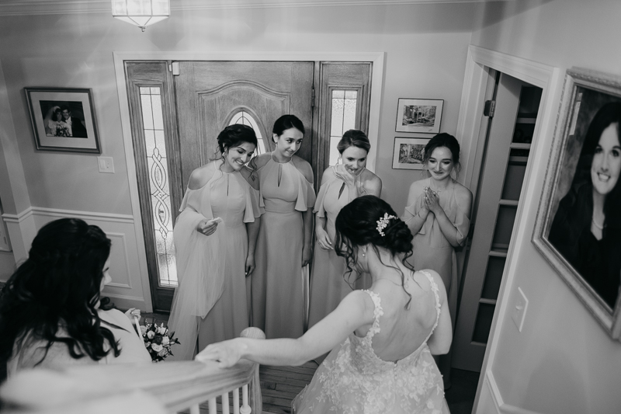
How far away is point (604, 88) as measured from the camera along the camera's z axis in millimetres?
1138

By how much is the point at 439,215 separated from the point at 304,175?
1007 mm

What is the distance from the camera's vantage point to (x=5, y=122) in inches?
135

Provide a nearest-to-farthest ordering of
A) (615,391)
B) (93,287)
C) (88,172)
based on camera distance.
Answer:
(615,391) < (93,287) < (88,172)

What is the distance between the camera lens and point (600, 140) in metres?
1.17

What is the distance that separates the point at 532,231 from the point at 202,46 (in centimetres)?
257

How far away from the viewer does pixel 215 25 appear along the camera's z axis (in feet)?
9.73

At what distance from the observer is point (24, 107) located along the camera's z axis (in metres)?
3.40

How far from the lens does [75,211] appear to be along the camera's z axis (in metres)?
3.67

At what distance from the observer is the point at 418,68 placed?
2844 mm

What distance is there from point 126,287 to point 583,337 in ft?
11.9

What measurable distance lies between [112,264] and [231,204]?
1650mm

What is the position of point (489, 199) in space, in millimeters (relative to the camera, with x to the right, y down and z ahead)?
(1193, -52, 2697)

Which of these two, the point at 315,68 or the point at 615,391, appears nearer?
the point at 615,391

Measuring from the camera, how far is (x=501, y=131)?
259 cm

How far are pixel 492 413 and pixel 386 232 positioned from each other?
1.04m

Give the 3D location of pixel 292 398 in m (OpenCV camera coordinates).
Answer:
(-0.13, 1.33, 2.82)

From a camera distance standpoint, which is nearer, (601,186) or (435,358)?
(601,186)

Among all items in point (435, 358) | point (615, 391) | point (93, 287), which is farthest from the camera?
point (435, 358)

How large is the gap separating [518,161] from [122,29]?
9.92ft

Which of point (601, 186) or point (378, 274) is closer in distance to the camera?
point (601, 186)

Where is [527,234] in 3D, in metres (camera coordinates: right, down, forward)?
(0.90, 0.12, 1.68)

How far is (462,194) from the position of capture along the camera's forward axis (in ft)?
8.64
